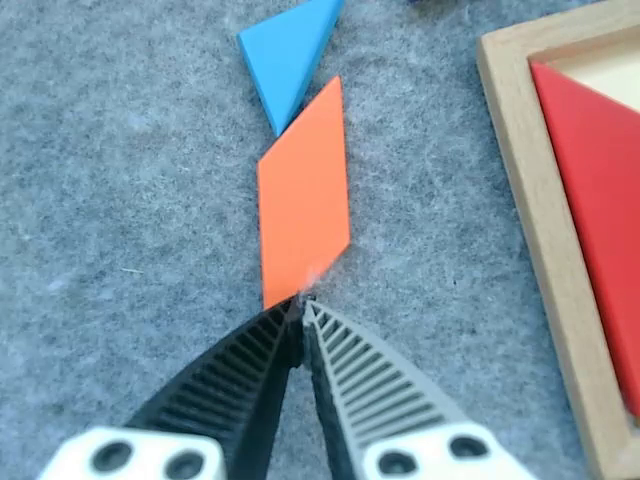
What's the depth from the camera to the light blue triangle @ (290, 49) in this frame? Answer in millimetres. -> ~129 mm.
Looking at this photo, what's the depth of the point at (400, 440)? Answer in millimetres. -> ~71 mm.
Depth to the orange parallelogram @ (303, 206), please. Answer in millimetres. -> ~124 mm.
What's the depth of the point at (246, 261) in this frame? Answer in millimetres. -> ~134 mm.
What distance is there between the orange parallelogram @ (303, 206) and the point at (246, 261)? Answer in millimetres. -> ~25 mm.
